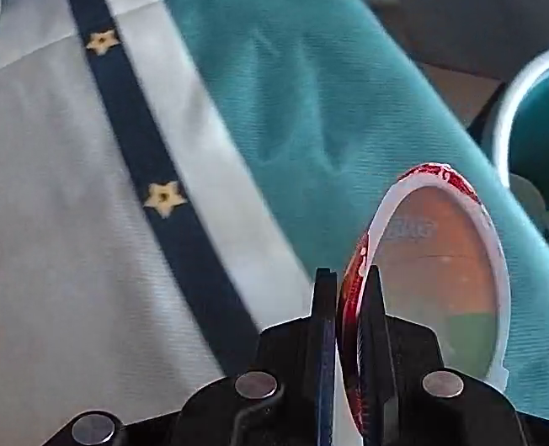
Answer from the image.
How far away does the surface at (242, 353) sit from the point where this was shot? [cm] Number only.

19.2

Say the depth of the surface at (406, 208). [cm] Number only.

15.4

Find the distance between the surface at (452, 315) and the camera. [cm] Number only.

14.3

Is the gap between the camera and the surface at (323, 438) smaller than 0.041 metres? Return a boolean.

false

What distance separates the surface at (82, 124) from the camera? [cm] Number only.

22.5

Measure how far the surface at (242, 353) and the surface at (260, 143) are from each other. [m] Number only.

0.089

